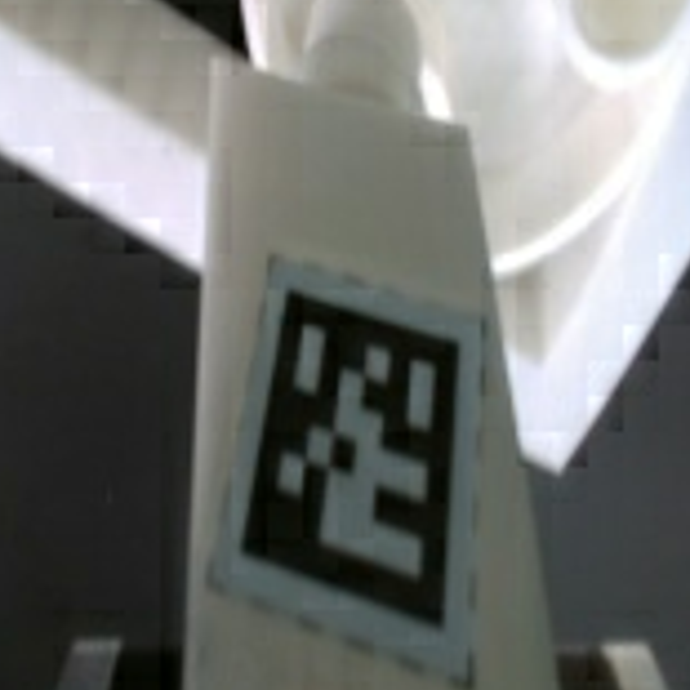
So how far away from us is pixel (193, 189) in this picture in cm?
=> 17.5
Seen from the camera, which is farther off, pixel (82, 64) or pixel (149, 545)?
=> pixel (149, 545)
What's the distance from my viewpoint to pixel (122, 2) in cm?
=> 18.3
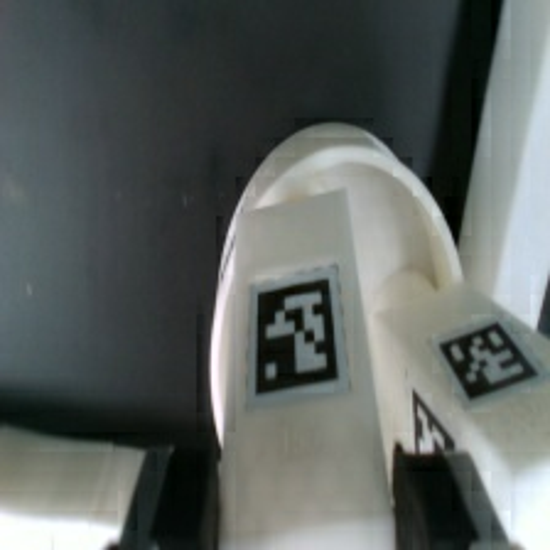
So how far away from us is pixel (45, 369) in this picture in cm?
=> 17.9
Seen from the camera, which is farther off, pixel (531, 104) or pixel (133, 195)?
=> pixel (133, 195)
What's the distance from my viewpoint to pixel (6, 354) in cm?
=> 17.6
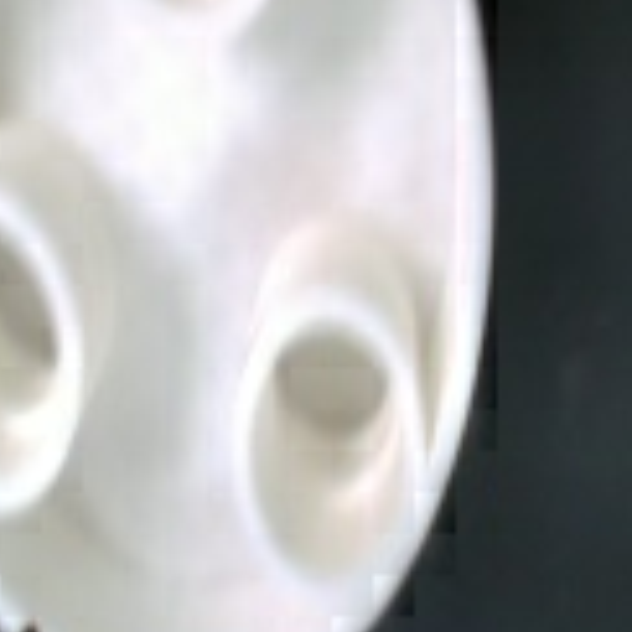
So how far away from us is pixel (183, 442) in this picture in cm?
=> 16.0
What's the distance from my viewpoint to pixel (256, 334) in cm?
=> 14.8
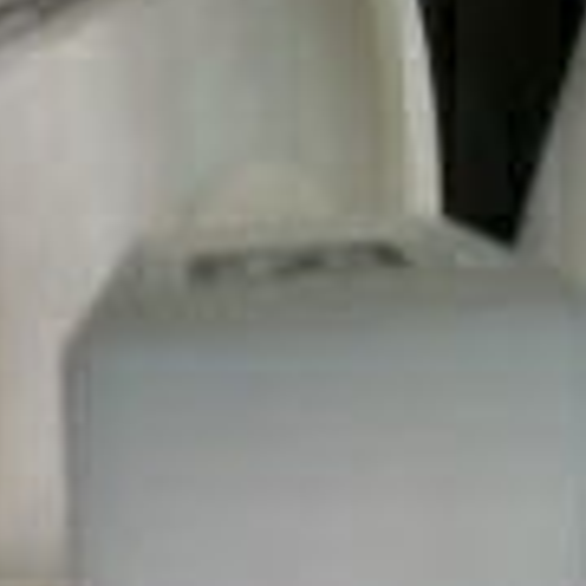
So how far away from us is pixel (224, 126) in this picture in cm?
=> 15.6
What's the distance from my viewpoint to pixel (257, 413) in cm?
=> 6.9
